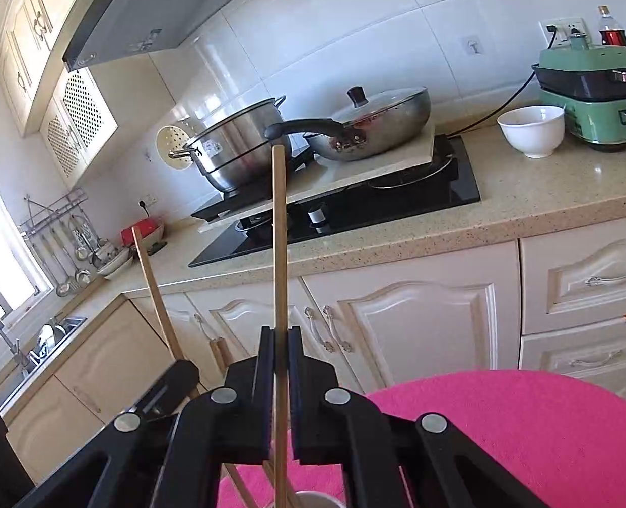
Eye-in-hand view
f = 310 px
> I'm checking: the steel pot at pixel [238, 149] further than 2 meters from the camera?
No
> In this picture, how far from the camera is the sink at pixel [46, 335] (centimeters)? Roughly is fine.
Estimated at 86 centimeters.
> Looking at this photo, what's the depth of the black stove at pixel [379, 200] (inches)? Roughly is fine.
Looks like 24 inches.
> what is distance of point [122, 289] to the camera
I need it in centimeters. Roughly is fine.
About 102 centimeters.
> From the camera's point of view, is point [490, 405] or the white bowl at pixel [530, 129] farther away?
I think the white bowl at pixel [530, 129].
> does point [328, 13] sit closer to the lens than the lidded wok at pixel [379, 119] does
No
